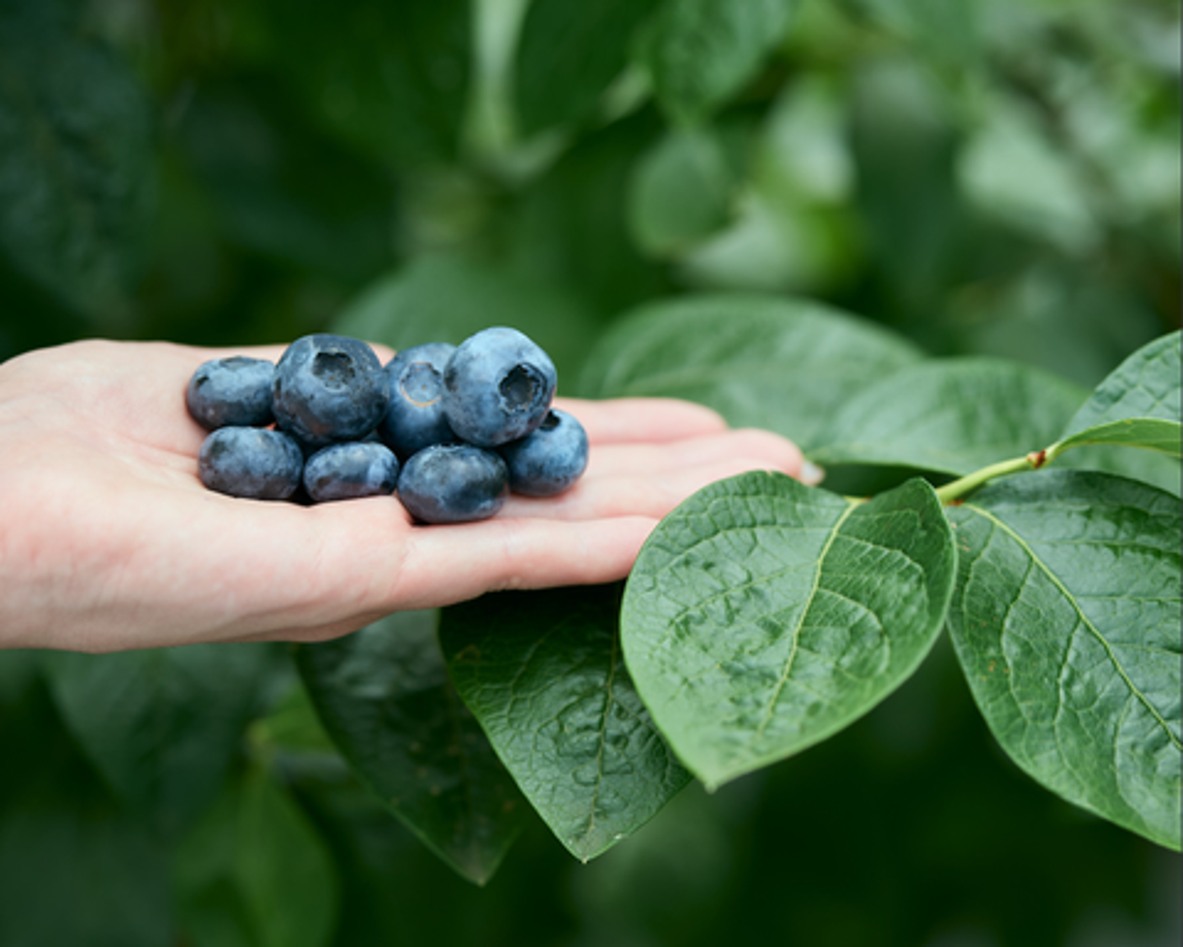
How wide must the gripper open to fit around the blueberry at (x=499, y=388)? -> ~0.017 m.
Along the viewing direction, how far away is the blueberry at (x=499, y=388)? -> ~0.183 m.
